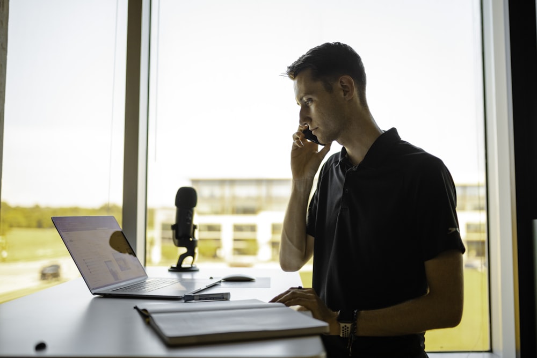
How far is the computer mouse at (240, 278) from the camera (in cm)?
163.7
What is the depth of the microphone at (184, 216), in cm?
200.2
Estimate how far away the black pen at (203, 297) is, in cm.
119.4
